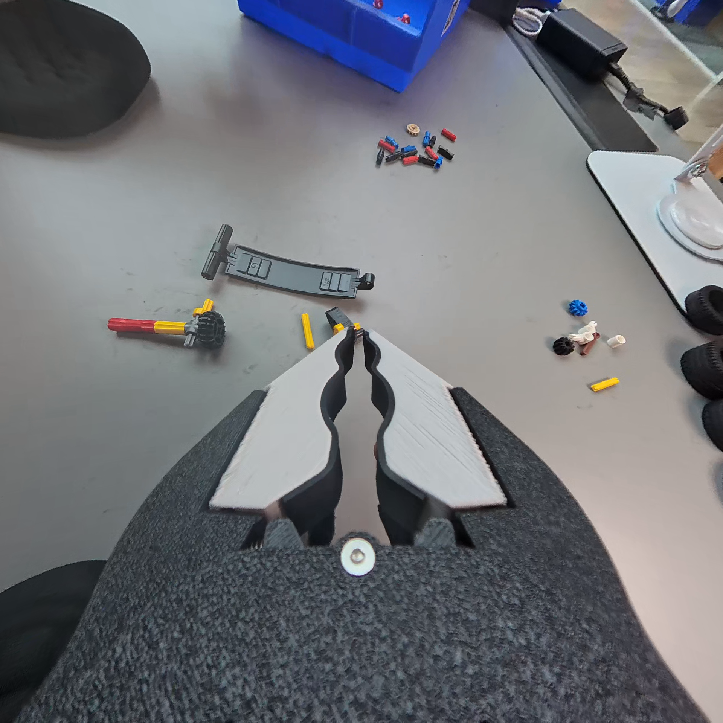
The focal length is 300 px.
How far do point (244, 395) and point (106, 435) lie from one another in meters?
0.07

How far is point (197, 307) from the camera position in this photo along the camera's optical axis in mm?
183

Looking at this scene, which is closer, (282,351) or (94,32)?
(282,351)

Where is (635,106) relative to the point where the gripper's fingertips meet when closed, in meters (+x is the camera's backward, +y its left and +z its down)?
(-0.259, -0.371, -0.332)

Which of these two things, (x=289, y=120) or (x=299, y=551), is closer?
(x=299, y=551)

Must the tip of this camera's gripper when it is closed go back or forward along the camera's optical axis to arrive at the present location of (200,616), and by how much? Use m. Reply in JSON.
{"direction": "back", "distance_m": 0.108}

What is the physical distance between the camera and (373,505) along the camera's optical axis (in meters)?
0.16

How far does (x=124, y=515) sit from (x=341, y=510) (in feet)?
0.33

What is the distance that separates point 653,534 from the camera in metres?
0.18

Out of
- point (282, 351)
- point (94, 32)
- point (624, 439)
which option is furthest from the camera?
point (94, 32)

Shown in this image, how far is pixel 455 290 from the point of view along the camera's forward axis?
8.97 inches

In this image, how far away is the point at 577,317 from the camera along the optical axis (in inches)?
9.53

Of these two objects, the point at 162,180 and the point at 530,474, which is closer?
the point at 530,474

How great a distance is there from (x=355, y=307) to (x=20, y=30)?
1.011 feet

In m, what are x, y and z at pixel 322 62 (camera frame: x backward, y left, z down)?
(-0.308, 0.039, -0.303)

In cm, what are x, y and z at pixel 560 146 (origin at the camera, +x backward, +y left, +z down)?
(-33.5, -21.9, -23.7)

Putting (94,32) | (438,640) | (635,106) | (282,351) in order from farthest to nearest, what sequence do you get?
1. (635,106)
2. (94,32)
3. (282,351)
4. (438,640)

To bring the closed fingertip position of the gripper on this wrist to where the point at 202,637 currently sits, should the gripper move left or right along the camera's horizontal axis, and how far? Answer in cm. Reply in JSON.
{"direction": "left", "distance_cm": 2.2}

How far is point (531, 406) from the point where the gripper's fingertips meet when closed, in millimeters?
132

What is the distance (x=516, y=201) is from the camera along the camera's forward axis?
284 mm

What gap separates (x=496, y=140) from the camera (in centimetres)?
31.6

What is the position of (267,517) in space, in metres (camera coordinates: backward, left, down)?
(-0.063, 0.019, 0.032)

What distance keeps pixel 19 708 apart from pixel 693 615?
30.9 cm

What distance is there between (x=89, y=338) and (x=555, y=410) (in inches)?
11.24

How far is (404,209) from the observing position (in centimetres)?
25.0

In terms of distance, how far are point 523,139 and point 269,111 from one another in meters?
0.26

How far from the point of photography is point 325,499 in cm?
7.2
